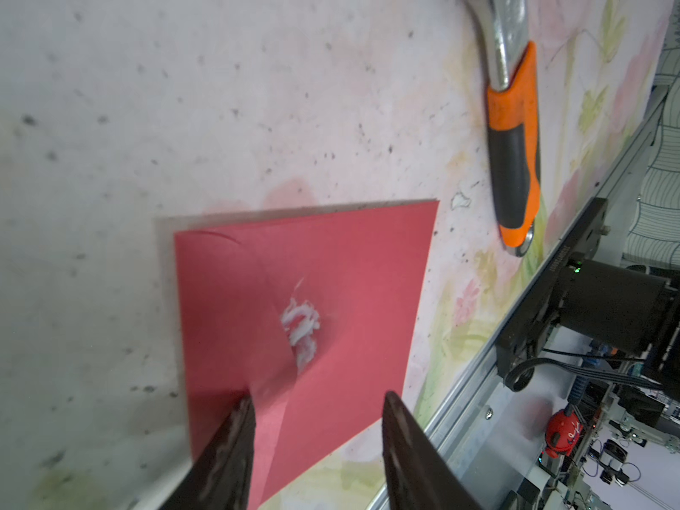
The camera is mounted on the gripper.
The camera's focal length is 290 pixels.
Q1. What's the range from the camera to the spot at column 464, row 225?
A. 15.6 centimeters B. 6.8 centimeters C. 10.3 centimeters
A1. A. 15.6 centimeters

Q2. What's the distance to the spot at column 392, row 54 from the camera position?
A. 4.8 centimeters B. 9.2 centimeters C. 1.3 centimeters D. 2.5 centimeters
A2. B. 9.2 centimeters

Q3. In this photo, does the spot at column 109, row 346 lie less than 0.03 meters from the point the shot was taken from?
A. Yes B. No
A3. B. No

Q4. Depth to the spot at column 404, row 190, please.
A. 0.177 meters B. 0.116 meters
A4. B. 0.116 meters

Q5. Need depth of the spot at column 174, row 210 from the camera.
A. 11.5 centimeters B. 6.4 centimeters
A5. B. 6.4 centimeters

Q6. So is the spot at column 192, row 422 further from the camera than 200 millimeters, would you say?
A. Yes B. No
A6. B. No

